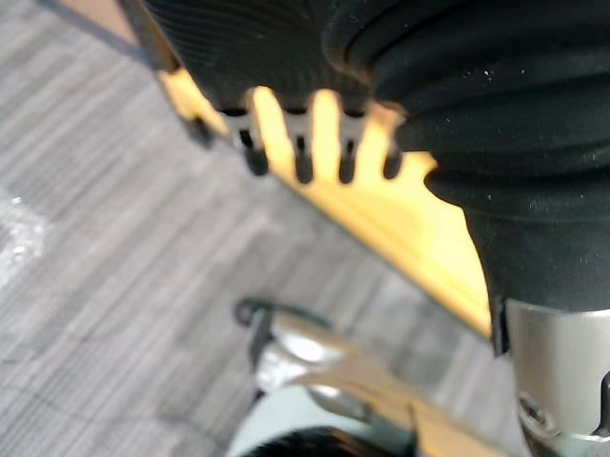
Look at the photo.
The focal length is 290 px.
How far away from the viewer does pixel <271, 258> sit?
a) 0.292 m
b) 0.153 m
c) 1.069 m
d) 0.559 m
d
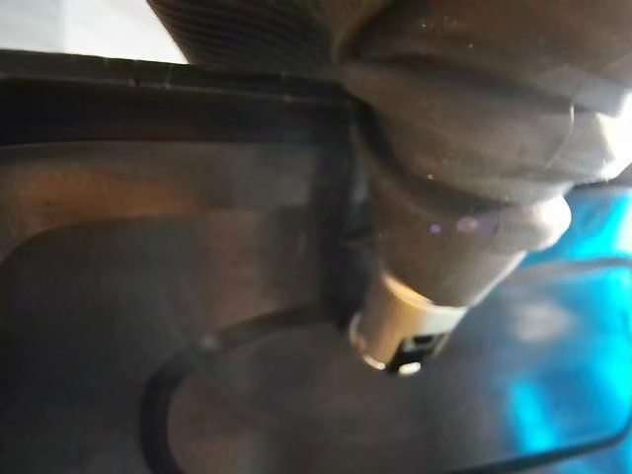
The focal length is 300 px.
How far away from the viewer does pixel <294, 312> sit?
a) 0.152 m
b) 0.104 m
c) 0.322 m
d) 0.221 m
b
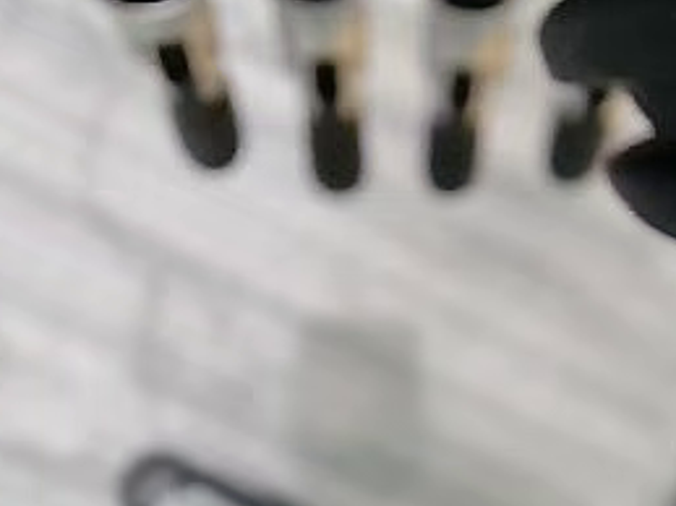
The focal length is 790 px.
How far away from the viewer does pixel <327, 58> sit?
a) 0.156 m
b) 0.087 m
a
